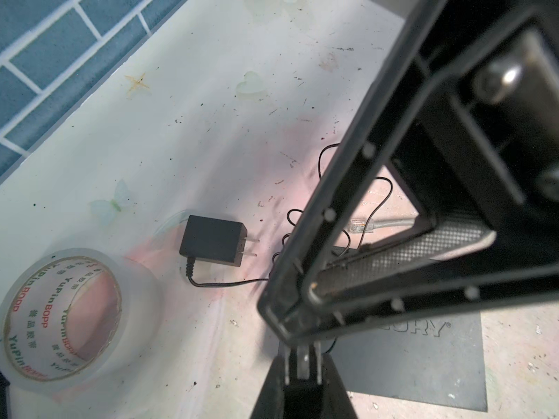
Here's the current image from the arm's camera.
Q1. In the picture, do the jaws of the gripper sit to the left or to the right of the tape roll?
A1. Right.

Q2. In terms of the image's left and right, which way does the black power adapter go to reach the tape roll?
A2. Left.

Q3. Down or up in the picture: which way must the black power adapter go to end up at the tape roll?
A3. Down.

